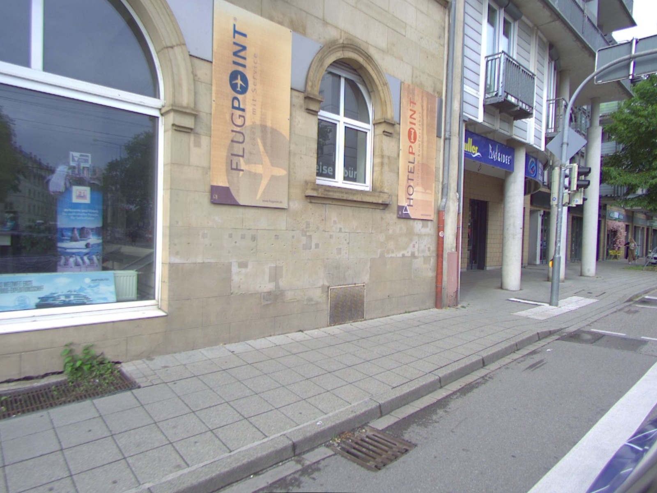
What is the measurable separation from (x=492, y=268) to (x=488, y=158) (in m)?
9.60

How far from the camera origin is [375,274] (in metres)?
6.55

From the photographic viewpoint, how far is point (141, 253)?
14.5 ft

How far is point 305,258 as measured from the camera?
5.54 m

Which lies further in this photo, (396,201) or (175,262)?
(396,201)

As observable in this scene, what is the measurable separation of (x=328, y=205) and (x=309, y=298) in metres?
1.30

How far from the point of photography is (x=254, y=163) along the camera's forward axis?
4927 millimetres

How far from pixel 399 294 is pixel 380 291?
0.50 meters

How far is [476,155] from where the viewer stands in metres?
9.86

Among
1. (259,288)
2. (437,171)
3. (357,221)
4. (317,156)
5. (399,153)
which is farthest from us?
(437,171)

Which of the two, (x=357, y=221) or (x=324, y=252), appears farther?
(x=357, y=221)

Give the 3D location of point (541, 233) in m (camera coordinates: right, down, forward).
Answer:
(11.73, -0.68, 23.01)

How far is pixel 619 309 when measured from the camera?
9.02m

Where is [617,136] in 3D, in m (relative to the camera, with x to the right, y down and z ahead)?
(17.56, -6.45, 25.58)

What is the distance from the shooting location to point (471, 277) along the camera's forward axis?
14.4m

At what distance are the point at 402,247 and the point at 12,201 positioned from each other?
17.7 feet

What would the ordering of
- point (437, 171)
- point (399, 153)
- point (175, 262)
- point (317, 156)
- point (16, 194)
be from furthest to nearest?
point (437, 171)
point (399, 153)
point (317, 156)
point (175, 262)
point (16, 194)

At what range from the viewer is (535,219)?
23.0 metres

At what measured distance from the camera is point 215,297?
4616mm

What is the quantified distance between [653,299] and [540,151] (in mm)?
5167

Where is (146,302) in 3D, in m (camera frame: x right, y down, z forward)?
(-1.96, 0.59, 4.31)

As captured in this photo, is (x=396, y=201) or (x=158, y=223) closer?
(x=158, y=223)

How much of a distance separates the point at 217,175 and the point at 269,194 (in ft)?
2.45
